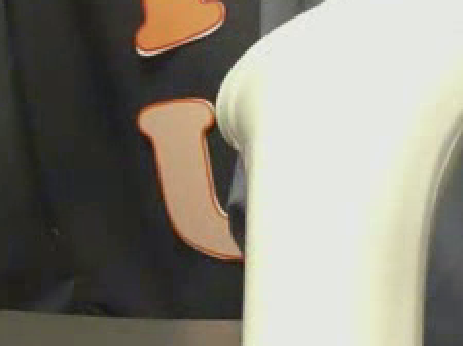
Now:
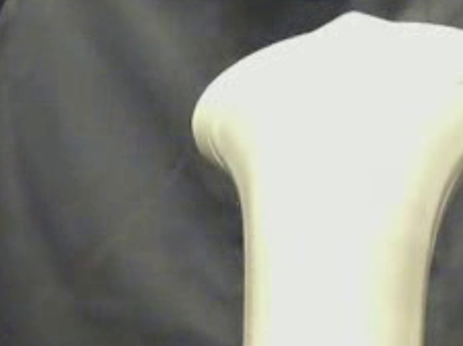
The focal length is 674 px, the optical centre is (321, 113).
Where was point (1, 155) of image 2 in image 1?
hidden
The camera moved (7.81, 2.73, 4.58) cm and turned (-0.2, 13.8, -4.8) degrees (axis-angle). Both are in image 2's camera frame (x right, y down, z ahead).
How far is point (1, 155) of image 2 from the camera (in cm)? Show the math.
Same point in image 1: hidden, so can't triangulate
Estimated depth ≈ 33.2 cm
